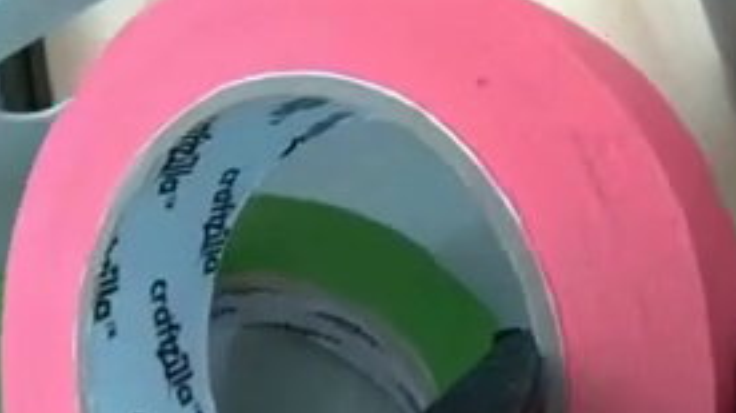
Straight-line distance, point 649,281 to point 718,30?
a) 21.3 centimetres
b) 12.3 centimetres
b
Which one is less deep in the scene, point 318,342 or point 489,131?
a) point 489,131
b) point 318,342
a
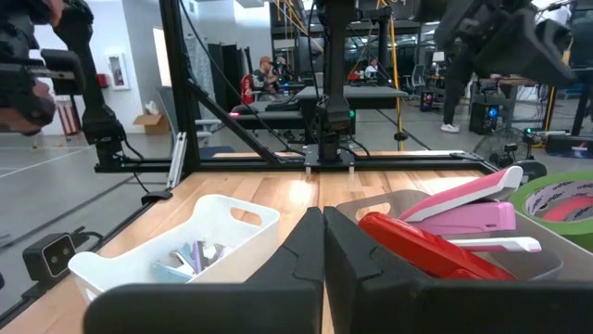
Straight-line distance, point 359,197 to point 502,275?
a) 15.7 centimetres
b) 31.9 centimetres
b
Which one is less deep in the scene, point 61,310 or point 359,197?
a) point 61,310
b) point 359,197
a
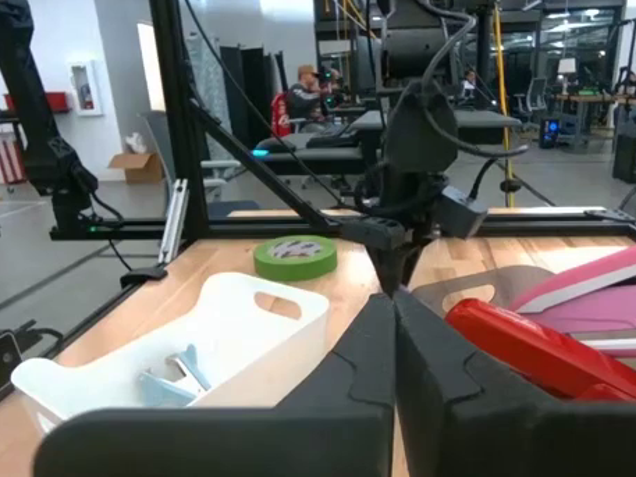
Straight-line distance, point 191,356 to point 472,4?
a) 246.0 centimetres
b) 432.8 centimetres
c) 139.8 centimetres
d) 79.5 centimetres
c
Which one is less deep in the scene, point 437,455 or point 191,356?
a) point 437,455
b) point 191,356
a
